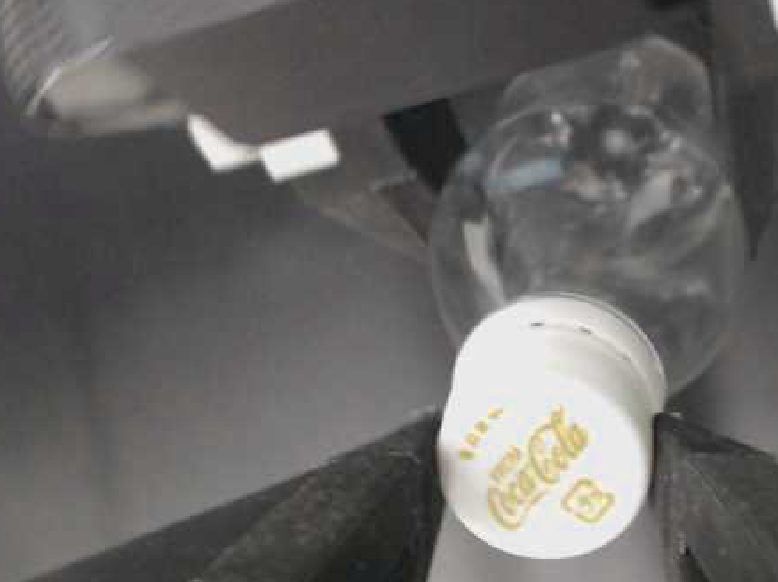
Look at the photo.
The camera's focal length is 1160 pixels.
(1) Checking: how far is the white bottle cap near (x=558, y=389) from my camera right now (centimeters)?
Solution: 15
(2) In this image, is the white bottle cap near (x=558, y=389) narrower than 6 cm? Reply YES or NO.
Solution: YES
